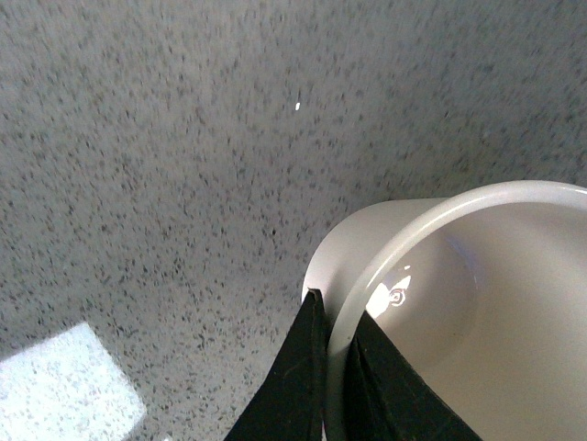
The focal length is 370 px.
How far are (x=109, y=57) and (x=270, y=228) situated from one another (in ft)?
0.419

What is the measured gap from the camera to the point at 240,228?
0.192 m

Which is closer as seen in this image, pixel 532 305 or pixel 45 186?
pixel 532 305

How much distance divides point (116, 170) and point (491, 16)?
0.217 m

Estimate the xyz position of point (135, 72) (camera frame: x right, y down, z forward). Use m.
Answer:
(-0.085, -0.083, 0.196)

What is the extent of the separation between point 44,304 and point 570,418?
0.764ft

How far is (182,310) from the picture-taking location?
0.192 m

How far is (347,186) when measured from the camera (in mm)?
193

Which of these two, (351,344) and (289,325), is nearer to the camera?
(351,344)

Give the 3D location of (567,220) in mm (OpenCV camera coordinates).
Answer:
(70, -2, 92)

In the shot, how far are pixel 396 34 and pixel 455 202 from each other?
0.515ft

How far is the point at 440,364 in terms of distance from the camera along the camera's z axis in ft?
0.521

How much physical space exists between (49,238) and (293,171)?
0.443ft

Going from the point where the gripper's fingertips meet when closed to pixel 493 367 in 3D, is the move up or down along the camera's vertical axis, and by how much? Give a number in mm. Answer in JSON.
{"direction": "down", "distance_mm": 33}

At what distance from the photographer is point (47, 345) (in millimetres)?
193

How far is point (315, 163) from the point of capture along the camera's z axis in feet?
0.633

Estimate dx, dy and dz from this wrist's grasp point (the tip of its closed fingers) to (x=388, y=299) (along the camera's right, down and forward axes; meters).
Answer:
(0.034, 0.012, 0.064)

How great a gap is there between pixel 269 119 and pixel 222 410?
15.5 centimetres

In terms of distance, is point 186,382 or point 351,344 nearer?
point 351,344

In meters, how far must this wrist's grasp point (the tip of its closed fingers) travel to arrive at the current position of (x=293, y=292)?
0.092

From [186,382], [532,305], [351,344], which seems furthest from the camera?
[186,382]

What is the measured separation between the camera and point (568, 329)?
11.9 centimetres

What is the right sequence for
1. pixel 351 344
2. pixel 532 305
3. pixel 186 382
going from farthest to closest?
1. pixel 186 382
2. pixel 532 305
3. pixel 351 344

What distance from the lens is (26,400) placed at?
0.192 metres

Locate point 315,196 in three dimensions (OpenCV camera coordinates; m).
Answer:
(0.012, -0.016, 0.193)

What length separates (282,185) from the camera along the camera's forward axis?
192 mm

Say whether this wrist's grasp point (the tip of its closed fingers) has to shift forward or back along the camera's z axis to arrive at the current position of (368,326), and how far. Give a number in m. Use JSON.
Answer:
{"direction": "back", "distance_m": 0.019}
